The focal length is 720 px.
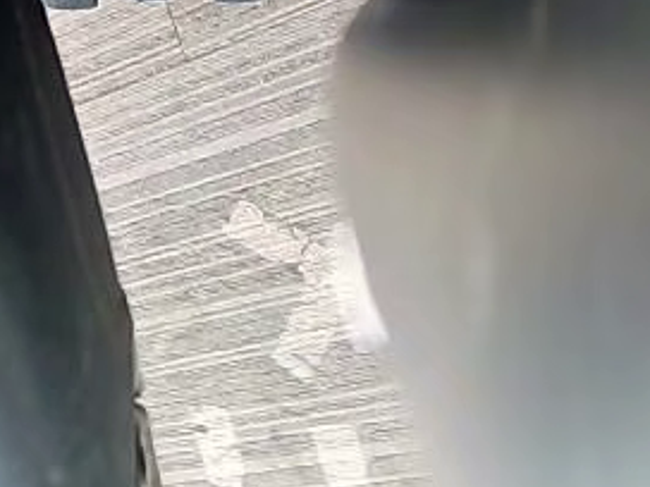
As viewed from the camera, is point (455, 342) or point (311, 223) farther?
point (311, 223)

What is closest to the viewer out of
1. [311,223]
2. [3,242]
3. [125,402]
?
[3,242]

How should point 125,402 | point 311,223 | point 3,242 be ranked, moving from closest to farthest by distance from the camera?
1. point 3,242
2. point 125,402
3. point 311,223

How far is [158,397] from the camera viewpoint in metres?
0.76

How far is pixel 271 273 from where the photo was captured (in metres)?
0.70

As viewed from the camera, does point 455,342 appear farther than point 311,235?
No

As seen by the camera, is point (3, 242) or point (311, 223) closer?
point (3, 242)

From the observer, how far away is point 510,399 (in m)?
0.09

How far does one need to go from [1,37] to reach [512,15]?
60 millimetres

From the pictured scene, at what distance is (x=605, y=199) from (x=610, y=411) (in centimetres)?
2.1

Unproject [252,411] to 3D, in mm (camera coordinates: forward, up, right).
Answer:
(740, -164, -75)

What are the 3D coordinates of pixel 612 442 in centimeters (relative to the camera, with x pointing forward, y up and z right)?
(8.4, -1.9, 2.8)

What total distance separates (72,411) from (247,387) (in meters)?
0.68

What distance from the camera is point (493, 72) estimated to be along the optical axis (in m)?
0.09

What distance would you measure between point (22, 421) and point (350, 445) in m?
0.69

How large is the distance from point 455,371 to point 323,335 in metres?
0.61

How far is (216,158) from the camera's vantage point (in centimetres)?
67.2

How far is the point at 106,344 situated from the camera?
7.4 cm

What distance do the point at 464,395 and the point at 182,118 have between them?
60.4cm

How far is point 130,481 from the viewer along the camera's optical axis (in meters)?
0.08

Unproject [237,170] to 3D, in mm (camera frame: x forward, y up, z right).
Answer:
(672, 67, -81)

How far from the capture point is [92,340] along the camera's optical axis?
0.07 meters

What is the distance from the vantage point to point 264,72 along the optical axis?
638 millimetres
